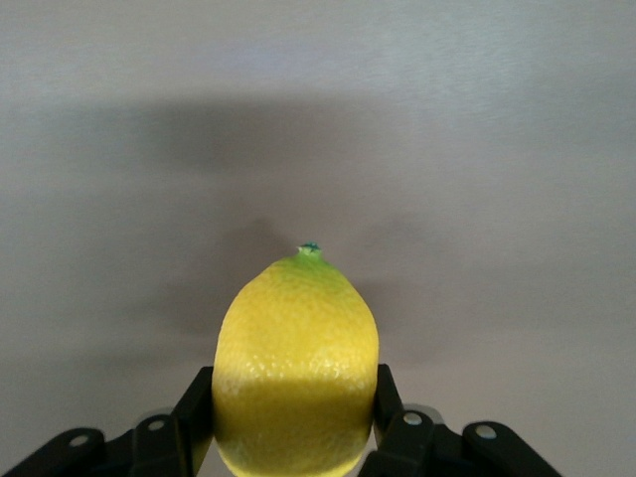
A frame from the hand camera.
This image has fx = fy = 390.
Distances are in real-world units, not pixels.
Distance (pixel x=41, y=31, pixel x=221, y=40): 7.6 centimeters
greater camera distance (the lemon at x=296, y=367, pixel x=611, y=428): pixel x=611, y=428
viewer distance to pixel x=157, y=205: 18.6 centimeters
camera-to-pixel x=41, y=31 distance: 16.0 centimeters
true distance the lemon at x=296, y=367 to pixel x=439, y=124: 12.0 centimeters
